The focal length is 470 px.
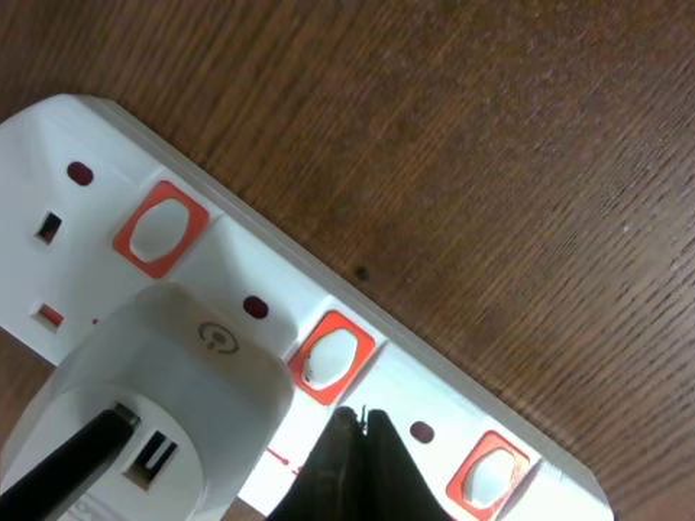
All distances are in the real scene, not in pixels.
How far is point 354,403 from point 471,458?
0.035 meters

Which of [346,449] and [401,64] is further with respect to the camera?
[401,64]

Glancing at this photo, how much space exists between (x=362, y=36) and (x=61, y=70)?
90mm

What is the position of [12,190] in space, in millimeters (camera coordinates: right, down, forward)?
(-87, -18, 124)

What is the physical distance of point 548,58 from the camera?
0.399 feet

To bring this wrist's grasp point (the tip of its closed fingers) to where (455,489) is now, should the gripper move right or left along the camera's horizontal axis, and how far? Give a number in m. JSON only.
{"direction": "right", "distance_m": 0.026}

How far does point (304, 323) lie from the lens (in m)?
0.122

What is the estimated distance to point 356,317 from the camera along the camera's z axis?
0.408 ft

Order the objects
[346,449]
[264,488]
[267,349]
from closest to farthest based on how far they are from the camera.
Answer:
[346,449]
[267,349]
[264,488]

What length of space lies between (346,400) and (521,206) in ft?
0.237

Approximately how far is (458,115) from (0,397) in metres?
0.187

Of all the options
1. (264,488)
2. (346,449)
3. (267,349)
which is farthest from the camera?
(264,488)

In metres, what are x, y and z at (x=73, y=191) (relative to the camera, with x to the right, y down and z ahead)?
(-0.070, -0.018, 0.122)

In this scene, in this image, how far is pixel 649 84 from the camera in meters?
0.119

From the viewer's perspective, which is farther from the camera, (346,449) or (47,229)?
(47,229)

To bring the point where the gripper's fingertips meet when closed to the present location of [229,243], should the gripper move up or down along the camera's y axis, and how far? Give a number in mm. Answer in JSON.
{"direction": "up", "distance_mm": 39}

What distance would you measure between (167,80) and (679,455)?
0.193 m

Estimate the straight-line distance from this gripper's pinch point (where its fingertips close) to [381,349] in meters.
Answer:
0.032

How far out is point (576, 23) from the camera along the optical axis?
4.67 inches

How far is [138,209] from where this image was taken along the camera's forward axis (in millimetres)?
121

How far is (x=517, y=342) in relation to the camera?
14.1cm

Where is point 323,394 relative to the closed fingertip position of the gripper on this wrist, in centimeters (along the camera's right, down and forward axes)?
(-1.0, 0.1, 2.9)

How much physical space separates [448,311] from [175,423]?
0.270 feet

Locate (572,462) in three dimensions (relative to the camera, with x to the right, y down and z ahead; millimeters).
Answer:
(68, 61, 139)

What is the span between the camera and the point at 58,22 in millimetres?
138

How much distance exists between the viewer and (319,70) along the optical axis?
0.131 meters
